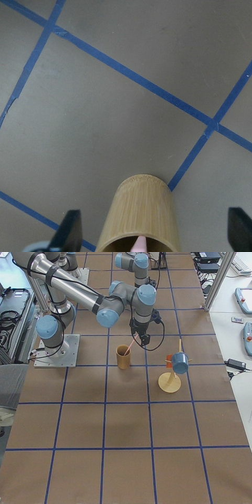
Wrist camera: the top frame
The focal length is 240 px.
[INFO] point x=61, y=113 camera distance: 32.0 centimetres
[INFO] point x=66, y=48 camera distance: 30.5 centimetres
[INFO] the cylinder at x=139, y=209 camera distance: 23.7 centimetres
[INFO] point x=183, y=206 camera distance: 32.4 centimetres
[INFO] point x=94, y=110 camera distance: 31.5 centimetres
